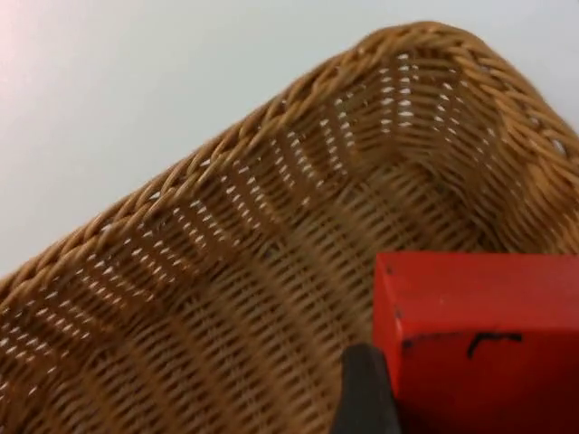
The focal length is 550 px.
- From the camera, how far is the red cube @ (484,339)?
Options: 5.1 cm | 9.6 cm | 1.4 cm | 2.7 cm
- 9.6 cm
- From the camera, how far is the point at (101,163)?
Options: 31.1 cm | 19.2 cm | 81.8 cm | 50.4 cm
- 31.1 cm
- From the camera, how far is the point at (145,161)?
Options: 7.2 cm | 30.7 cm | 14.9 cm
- 30.7 cm
